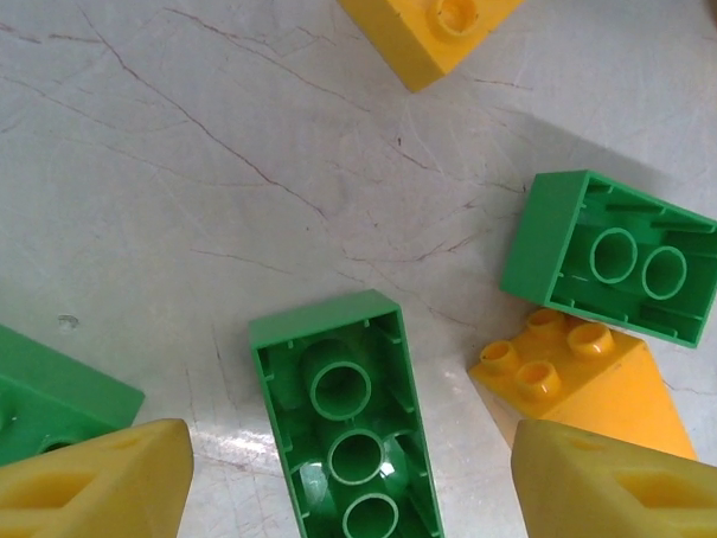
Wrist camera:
The scene depth at the yellow studded brick at (575,380) is 0.10 m.
Point (456,226) and the shorter green brick at (616,256) are 0.04 m apart.
Measured from the camera, the long green brick at (346,416) is 0.10 m away.
The camera is separated from the shorter green brick at (616,256) by 0.11 m.
Point (134,436) has a depth from the camera of 0.08 m.
